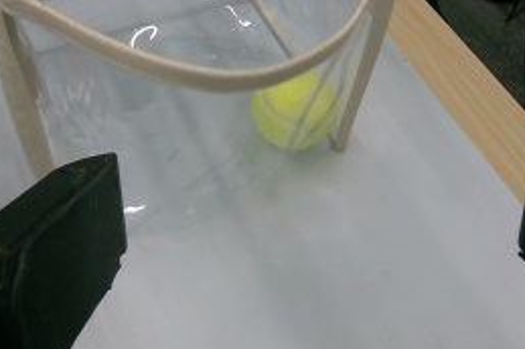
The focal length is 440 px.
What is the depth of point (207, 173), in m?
0.36
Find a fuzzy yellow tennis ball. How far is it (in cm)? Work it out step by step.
Pixel: (292, 106)
Endpoints: (257, 129), (335, 99)
Span in pixels = √((335 - 257)² + (129 - 99)²) = 84 px
Real span ≈ 6.3 cm
Distance = focal length · real span / span in pixels = 440 · 6.3 / 84 = 33.0 cm
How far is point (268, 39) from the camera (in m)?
0.45
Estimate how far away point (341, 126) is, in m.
0.36
